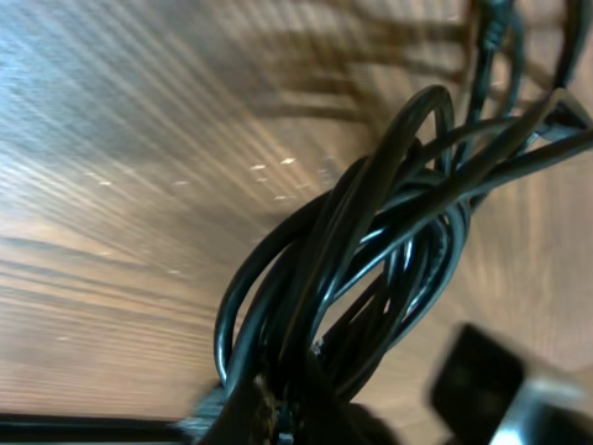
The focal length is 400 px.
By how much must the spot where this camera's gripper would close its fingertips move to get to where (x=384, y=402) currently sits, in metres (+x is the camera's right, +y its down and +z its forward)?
(0.128, 0.223, 0.477)

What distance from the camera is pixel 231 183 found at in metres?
0.145

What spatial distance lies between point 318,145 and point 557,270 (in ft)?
0.811

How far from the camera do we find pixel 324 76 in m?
0.117

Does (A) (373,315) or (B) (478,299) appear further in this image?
(B) (478,299)

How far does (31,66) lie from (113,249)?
8.1cm

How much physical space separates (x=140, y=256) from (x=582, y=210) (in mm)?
234

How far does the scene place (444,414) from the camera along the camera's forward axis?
0.535ft

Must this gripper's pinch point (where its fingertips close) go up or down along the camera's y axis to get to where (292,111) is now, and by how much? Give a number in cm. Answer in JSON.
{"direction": "up", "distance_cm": 6.8}

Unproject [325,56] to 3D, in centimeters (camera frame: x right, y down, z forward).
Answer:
(0.8, -4.6, 11.2)

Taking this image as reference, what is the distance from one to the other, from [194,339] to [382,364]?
220 mm

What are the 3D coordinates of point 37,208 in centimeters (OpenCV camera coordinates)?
(-8.7, -0.5, 13.3)

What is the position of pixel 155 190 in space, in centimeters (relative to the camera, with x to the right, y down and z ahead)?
(-4.9, -1.1, 13.9)

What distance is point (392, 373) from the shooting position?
17.38 inches

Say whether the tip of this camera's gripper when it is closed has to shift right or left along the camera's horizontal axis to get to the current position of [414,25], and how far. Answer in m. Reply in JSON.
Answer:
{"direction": "right", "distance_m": 0.035}

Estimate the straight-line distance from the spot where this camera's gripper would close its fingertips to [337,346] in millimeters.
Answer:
27

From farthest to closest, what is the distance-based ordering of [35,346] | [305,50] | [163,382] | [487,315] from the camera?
[487,315], [163,382], [35,346], [305,50]

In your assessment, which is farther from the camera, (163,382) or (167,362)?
(163,382)

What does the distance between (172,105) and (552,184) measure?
0.590 ft

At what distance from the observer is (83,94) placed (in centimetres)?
10.5

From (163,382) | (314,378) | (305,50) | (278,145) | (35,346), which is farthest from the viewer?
(163,382)

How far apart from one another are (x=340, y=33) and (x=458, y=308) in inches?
10.32

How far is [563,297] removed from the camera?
351 mm

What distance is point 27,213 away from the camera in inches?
5.29

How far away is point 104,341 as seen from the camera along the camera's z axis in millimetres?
225

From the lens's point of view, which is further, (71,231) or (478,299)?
(478,299)

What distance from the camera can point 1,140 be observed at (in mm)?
110
